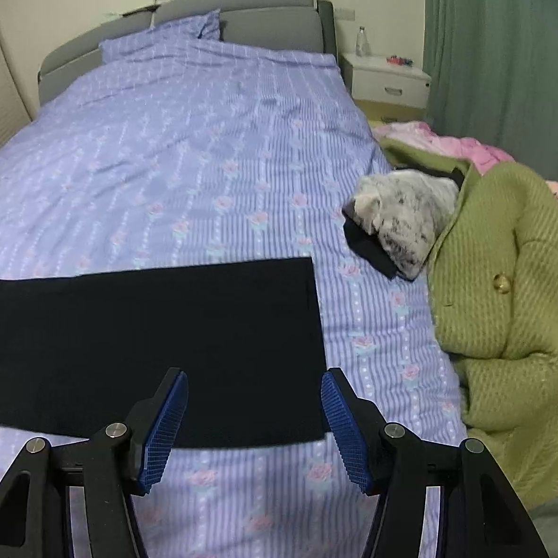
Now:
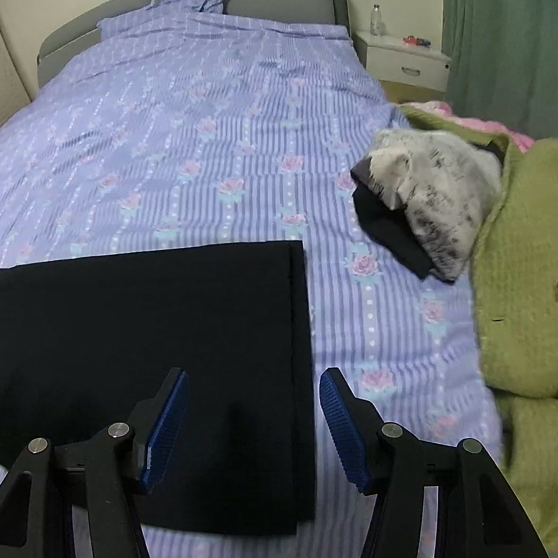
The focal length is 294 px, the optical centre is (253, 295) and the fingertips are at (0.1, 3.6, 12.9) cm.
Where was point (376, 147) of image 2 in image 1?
[359, 192]
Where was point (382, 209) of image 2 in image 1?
[362, 234]
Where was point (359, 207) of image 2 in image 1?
[347, 233]
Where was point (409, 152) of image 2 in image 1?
[380, 195]
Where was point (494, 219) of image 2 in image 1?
[447, 234]
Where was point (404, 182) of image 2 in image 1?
[376, 216]
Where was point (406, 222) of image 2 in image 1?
[379, 242]
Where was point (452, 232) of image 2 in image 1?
[410, 247]
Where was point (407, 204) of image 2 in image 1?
[379, 231]
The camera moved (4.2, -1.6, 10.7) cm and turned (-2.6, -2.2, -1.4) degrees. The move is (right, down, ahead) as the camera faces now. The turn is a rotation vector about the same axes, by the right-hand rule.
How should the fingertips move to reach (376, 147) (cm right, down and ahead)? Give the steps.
Match in image 1: (359, 192)
Lens distortion: too large to triangulate
Depth by eye ~ 18.9 cm
Right of the camera ~ 9.4 cm
Down from the camera ~ -11.3 cm
From the fingertips = (right, down, depth) - fingertips = (9.4, -11.3, 18.9) - (0.1, 3.6, 12.9) = (9.3, -14.9, 6.0) cm
Between the fingers? no
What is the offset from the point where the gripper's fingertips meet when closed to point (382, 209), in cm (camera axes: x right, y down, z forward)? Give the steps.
Match in image 1: (362, 234)
Lens distortion: too large to triangulate
Depth by eye ~ 20.1 cm
Right of the camera ~ 9.8 cm
Down from the camera ~ -6.6 cm
From the fingertips = (right, down, depth) - fingertips = (9.8, -6.6, 20.1) - (0.1, 3.6, 12.9) = (9.7, -10.2, 7.2) cm
Between the fingers? no
